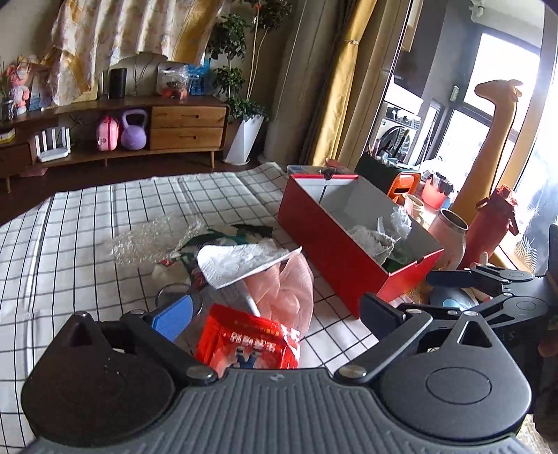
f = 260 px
[request] I wonder if the checked tablecloth at (87, 209) is further away from the camera than the pink knitted cloth at (292, 289).
[reply] yes
[request] the white paper towel at (240, 261) or the pink cup at (450, 237) nearer to camera
[reply] white paper towel
[request] How much further away from here is the red bottle at (491, 224) than the red snack packet at (247, 342)? Use cm. Leave out the unit.
[reply] 21.1
[request] does the point at (114, 250) exceed 20 cm in distance from the camera
[reply] yes
[request] Which has the larger distance to the camera, the point at (122, 112) or the point at (274, 174)?
[reply] point at (122, 112)
[request] Any idea how far the pink cup at (450, 237) is from the red snack packet at (247, 342)? Use cm. Leave out the unit.
[reply] 49.4
